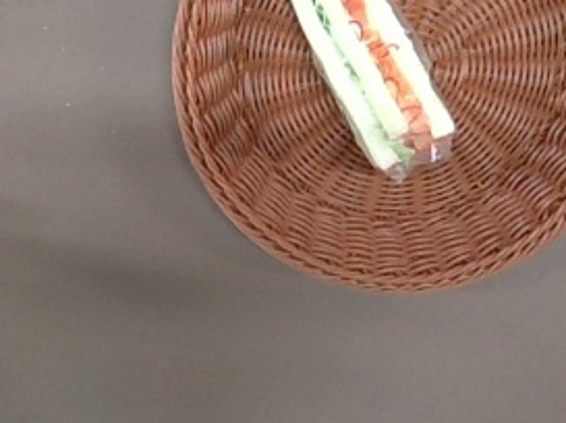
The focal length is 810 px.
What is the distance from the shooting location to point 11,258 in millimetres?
609

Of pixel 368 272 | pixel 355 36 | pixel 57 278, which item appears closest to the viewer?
pixel 355 36

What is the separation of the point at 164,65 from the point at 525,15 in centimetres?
24.0

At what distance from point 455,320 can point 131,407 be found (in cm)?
27.0

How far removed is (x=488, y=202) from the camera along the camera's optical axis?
1.865ft

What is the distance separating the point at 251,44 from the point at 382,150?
0.145m

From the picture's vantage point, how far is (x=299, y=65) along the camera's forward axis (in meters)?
0.548

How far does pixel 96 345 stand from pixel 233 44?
26.0cm

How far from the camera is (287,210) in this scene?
1.842ft

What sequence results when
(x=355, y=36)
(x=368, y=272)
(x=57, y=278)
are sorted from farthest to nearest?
(x=57, y=278) → (x=368, y=272) → (x=355, y=36)

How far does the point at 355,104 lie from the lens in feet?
1.510

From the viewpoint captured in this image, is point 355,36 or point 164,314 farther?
point 164,314

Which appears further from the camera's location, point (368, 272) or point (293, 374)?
point (293, 374)

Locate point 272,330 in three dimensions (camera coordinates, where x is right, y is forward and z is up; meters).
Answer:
(-0.008, 0.623, -0.094)

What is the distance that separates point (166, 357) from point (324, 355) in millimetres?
125

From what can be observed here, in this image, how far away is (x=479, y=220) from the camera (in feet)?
1.857

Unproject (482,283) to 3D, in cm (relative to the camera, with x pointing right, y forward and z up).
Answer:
(14.9, 60.6, -5.5)

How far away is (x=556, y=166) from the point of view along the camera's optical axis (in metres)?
0.545

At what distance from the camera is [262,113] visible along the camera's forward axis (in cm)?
55.9

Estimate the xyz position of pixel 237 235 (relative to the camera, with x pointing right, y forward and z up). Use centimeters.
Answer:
(-3.4, 59.9, -1.9)

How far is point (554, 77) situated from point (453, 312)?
0.184m

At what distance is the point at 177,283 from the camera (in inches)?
24.10

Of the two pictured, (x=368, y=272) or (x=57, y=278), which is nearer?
(x=368, y=272)
